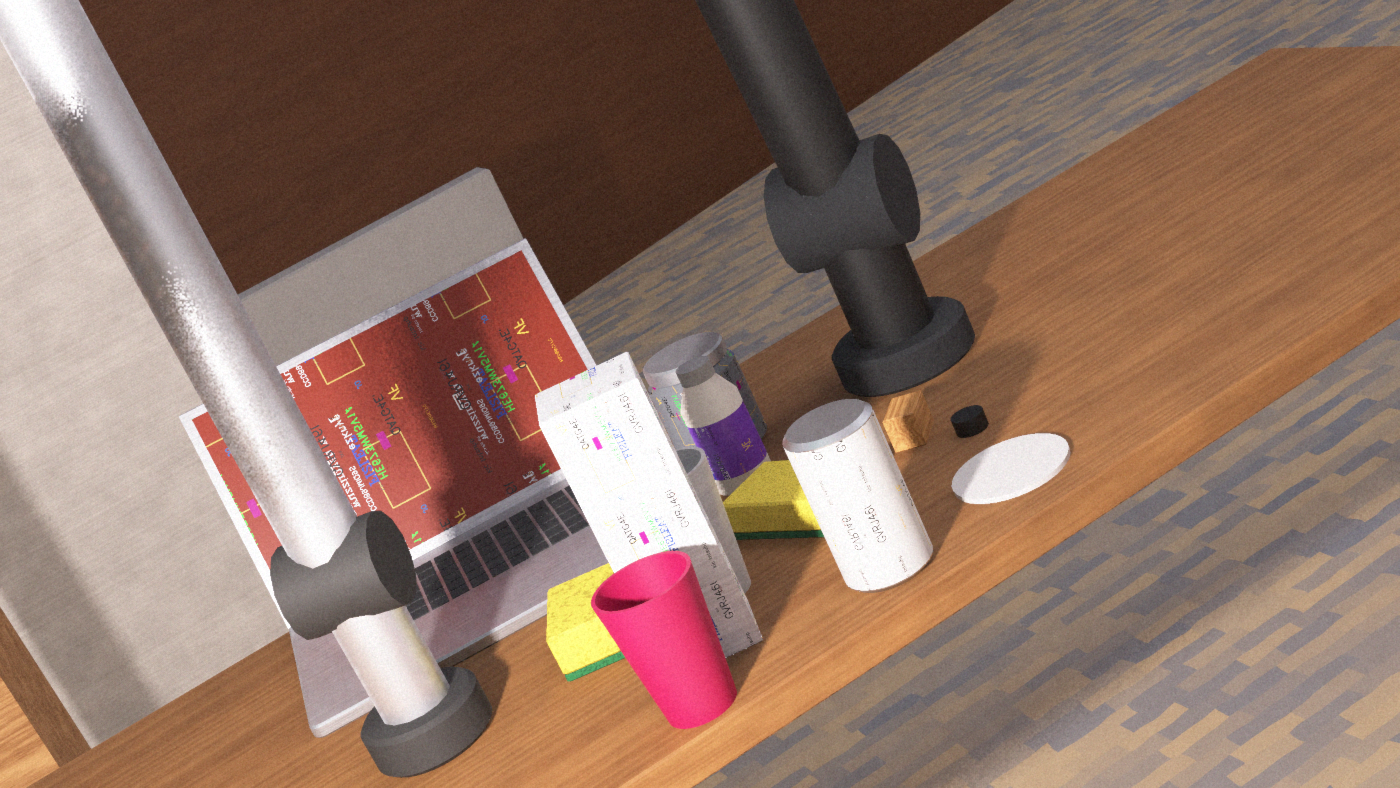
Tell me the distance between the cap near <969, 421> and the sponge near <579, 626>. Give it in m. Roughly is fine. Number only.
0.3

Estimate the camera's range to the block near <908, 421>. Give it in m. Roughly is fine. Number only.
1.5

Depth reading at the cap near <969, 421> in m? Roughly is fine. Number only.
1.4

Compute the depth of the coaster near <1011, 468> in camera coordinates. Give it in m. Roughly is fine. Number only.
1.3

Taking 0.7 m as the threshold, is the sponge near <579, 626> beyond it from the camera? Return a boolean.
True

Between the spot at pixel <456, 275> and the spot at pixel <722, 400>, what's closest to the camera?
spot at pixel <722, 400>

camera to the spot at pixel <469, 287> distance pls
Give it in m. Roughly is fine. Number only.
1.7

